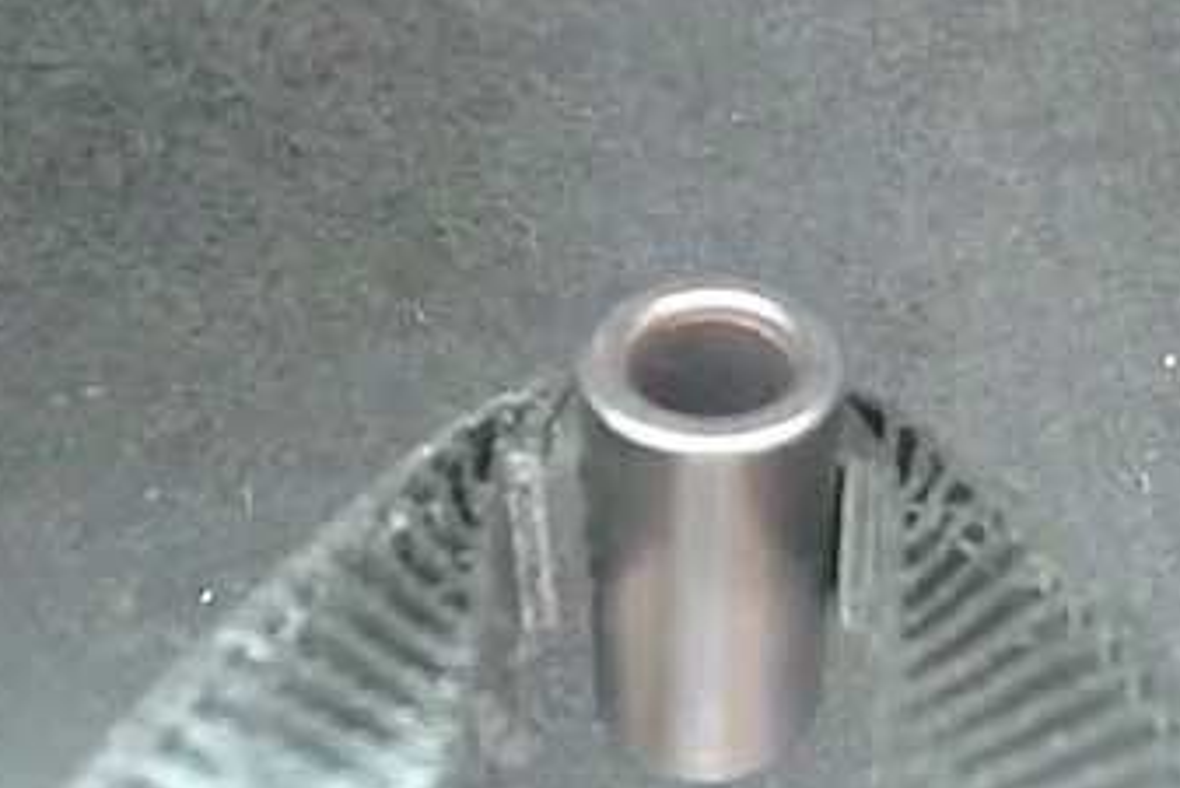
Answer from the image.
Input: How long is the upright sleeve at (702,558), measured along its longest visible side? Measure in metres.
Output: Probably 0.041 metres.
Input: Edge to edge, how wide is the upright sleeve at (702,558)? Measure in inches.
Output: Close to 0.8 inches.
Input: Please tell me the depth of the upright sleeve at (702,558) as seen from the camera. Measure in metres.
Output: It's 0.116 metres away.
